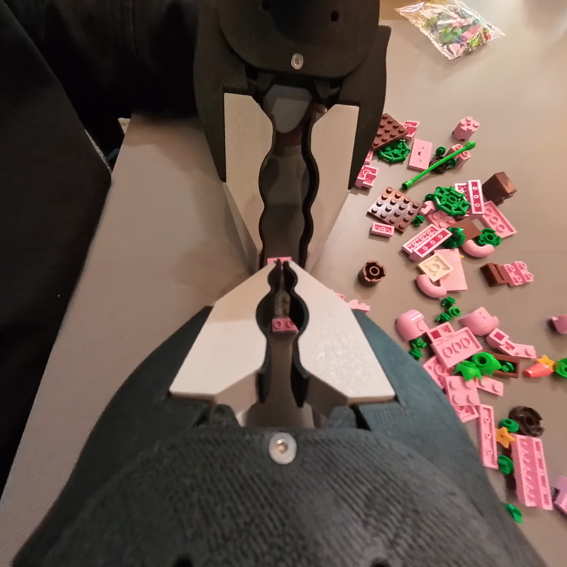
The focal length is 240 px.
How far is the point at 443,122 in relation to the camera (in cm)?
22.6

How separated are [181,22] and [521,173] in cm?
29.6

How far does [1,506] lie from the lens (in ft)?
0.418

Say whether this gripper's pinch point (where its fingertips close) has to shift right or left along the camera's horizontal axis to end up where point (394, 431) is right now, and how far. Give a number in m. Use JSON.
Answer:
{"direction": "right", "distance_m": 0.026}

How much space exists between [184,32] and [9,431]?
289 millimetres

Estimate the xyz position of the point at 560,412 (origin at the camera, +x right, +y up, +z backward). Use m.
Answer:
(0.168, -0.079, -0.144)

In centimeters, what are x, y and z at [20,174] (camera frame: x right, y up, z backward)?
(-16.7, 6.9, -15.1)

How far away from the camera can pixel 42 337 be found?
0.153 metres

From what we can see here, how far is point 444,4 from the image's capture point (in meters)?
0.278

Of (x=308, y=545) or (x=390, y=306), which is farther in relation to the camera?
(x=390, y=306)

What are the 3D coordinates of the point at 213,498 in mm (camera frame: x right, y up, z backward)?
(-13, -39, -43)

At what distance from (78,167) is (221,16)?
0.152 meters

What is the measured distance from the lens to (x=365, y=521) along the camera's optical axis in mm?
41

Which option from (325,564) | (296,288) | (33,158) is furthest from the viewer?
(33,158)

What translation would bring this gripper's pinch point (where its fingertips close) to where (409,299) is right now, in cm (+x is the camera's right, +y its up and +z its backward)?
(8.9, -2.6, -1.5)

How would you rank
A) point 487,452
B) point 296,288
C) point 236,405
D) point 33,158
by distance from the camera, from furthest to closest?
point 33,158 → point 487,452 → point 296,288 → point 236,405

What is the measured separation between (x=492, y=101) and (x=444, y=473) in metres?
0.336

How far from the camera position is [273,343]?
15.7cm

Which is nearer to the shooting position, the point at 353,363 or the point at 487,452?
the point at 353,363

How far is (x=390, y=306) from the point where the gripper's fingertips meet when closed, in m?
0.082

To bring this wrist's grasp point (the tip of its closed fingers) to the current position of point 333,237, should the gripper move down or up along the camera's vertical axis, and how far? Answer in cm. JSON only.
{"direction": "up", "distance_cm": 2.1}

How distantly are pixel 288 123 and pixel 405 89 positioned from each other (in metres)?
0.176

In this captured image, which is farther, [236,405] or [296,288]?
[296,288]

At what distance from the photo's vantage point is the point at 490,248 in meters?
0.172

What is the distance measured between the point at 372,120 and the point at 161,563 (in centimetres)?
17.1

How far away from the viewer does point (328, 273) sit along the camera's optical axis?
0.174 meters

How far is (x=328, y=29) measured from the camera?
0.107m
